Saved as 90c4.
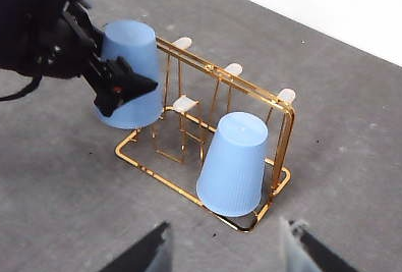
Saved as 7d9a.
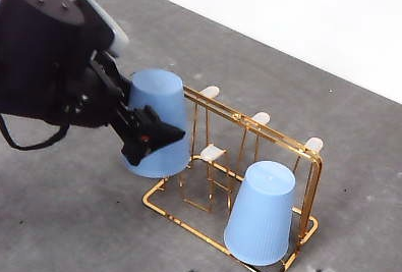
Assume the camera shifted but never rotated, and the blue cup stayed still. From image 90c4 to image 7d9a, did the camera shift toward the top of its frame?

yes

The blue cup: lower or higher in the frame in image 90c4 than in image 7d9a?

higher

